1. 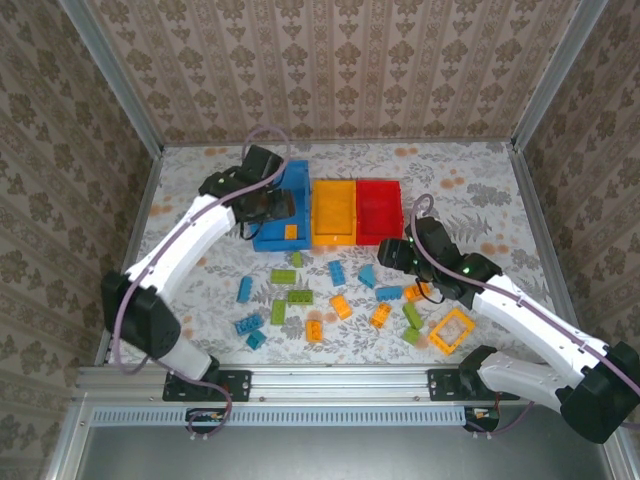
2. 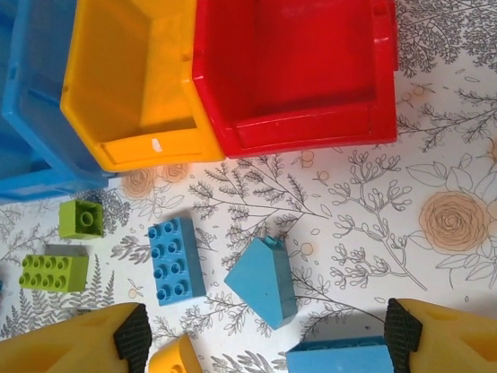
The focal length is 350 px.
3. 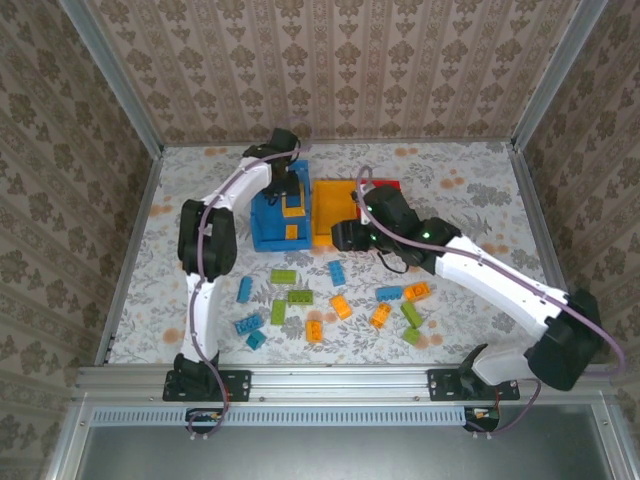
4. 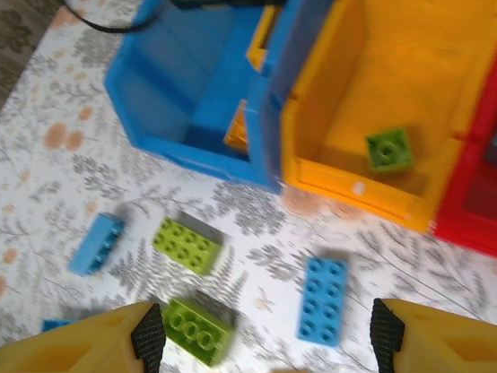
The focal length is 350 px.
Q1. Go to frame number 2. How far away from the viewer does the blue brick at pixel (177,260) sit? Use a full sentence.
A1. From where the picture was taken, the blue brick at pixel (177,260) is about 27.0 centimeters away.

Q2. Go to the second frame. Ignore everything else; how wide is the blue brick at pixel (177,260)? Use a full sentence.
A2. The true width of the blue brick at pixel (177,260) is 3.6 centimeters.

